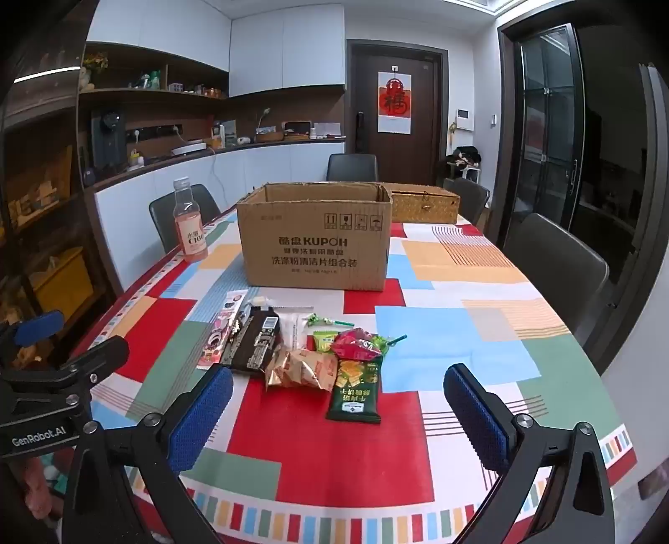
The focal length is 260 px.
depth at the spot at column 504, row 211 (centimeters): 177
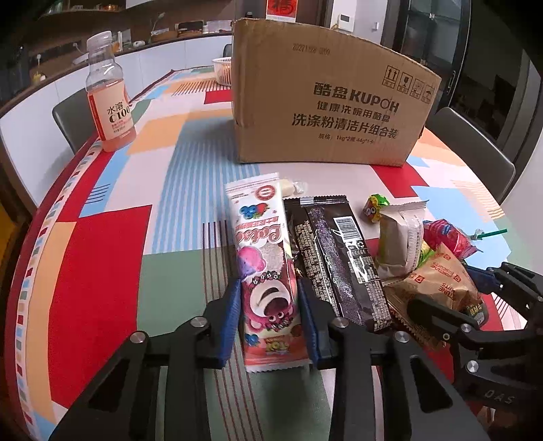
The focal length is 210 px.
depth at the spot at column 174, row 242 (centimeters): 15
